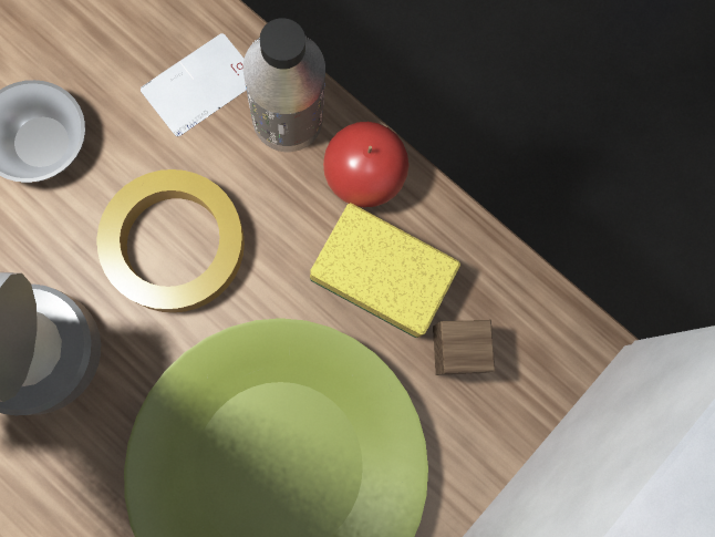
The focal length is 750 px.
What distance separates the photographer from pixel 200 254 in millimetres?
597

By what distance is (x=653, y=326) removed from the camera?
1343mm

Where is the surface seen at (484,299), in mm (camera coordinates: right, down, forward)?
(103, 25, 606)

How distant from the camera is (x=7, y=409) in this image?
533 millimetres

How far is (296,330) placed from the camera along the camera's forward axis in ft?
1.87

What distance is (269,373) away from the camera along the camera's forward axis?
0.58 m

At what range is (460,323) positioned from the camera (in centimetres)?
56.2

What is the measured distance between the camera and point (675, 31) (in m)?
1.45

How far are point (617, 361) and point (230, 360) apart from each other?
0.993 ft

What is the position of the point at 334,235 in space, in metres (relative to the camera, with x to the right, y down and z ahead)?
(-0.017, -0.026, 0.573)

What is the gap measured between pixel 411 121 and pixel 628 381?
923 mm

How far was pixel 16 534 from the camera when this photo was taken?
0.55 m

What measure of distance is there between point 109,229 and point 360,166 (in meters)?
0.20

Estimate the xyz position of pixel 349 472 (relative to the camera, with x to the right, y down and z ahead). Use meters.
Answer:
(-0.006, 0.155, 0.571)

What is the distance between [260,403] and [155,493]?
9.9 centimetres

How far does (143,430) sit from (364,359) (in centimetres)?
17.1

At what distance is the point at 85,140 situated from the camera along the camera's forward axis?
0.61 meters
